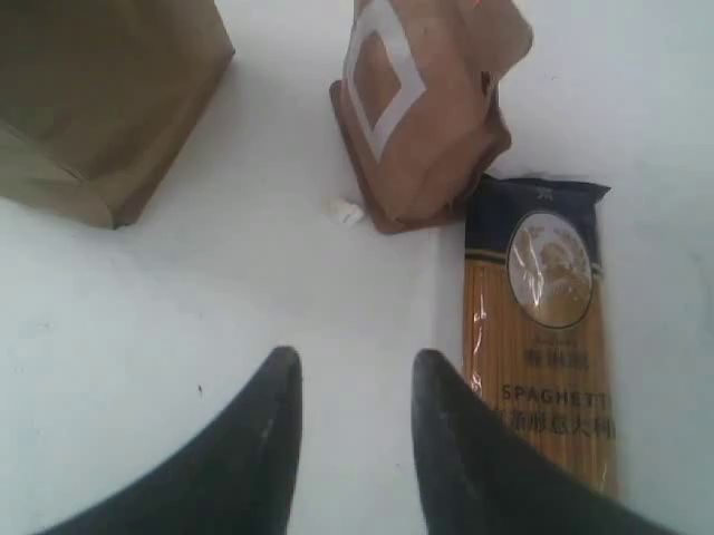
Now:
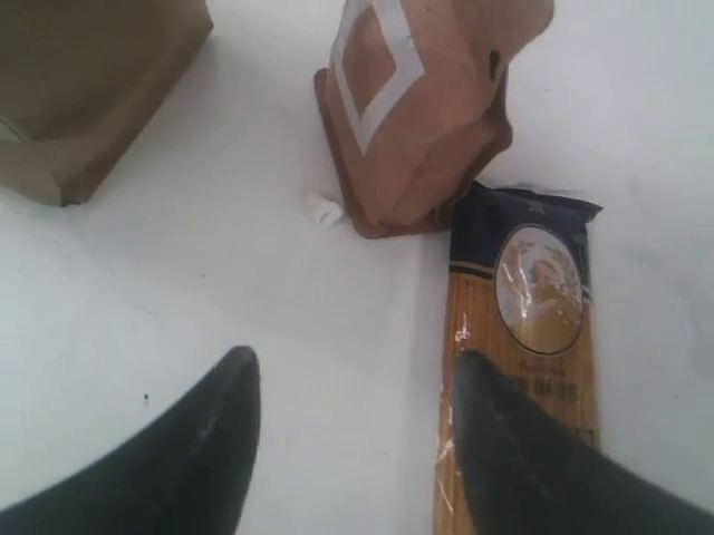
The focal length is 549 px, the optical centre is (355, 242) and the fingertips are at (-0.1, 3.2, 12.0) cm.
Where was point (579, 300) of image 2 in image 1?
[589, 276]
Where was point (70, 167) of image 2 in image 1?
[120, 195]
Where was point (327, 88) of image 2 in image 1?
[342, 101]
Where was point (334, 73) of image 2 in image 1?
[347, 88]
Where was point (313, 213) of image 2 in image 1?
[336, 215]
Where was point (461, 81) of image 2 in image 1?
[459, 96]
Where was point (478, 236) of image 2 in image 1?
[490, 225]
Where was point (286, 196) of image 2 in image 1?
[310, 203]
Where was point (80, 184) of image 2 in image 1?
[128, 207]
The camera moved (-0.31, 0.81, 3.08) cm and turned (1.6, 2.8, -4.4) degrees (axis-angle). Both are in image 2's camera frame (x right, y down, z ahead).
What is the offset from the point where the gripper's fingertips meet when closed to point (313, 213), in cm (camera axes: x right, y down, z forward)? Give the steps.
Match in image 1: (336, 215)
Lens distortion: small
Without the rotation = (336, 215) rotated by (-1.6, -2.8, 4.4) degrees = (311, 228)
Parallax in y = 228 - 213 = 15 px
Pixels from centre = 228 - 242 = -14 px
Depth = (focal length · move down - pixels from centre · move ahead) / parallax = (549 · 0.81 - (-14) · 3.08) / 15 = (444.69 - (-43.12)) / 15 = 487.81 / 15 = 32.5 cm
Right of the camera = (x - centre x) · depth / focal length = (313 - 355) · 32.5 / 549 = -2.5 cm
Down from the camera = (y - centre y) · depth / focal length = (213 - 242) · 32.5 / 549 = -1.7 cm
From the fingertips = (right, down, depth) - fingertips = (-2.5, -1.7, 32.5) - (-0.1, 3.2, 12.0) = (-2.4, -4.9, 20.5) cm
Between the fingers? no
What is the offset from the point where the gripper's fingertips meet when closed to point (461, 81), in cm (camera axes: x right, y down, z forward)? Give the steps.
Match in image 1: (459, 96)
Lens distortion: small
Without the rotation = (459, 96) rotated by (-1.6, -2.8, 4.4) degrees = (441, 121)
Parallax in y = 121 - 81 = 40 px
Pixels from centre = 121 - 242 = -121 px
Depth = (focal length · move down - pixels from centre · move ahead) / parallax = (549 · 0.81 - (-121) · 3.08) / 40 = (444.69 - (-372.68)) / 40 = 817.37 / 40 = 20.4 cm
Right of the camera = (x - centre x) · depth / focal length = (461 - 355) · 20.4 / 549 = 3.9 cm
Down from the camera = (y - centre y) · depth / focal length = (81 - 242) · 20.4 / 549 = -6.0 cm
From the fingertips = (right, down, depth) - fingertips = (3.9, -6.0, 20.4) - (-0.1, 3.2, 12.0) = (4.0, -9.2, 8.4) cm
Between the fingers? no
